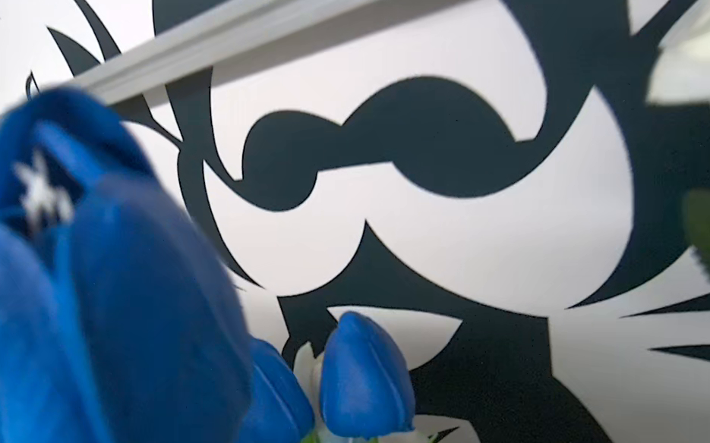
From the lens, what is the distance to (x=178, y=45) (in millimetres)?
360

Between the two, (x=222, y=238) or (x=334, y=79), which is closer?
(x=334, y=79)

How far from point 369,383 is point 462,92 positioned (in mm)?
205

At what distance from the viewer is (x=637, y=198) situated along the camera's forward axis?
32.4 centimetres

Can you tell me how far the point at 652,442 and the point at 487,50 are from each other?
0.861 ft

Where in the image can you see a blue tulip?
(98,339)

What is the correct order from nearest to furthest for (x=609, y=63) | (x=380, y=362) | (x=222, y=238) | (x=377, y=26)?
(x=380, y=362) → (x=609, y=63) → (x=377, y=26) → (x=222, y=238)

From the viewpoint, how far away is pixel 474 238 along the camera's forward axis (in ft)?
1.227

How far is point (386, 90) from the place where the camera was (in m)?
0.355

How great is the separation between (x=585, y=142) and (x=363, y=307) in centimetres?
19.9

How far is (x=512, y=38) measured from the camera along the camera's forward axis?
31.3 centimetres

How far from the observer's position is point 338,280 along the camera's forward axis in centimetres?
44.5

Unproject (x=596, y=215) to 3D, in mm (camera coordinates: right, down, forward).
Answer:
(131, 0, 336)

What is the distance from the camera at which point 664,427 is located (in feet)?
1.223

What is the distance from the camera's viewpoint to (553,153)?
0.331m

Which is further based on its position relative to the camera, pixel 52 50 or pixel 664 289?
pixel 52 50

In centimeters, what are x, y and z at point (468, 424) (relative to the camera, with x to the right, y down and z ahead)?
(9.0, 16.0, 44.5)

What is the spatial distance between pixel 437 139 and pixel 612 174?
0.094 metres
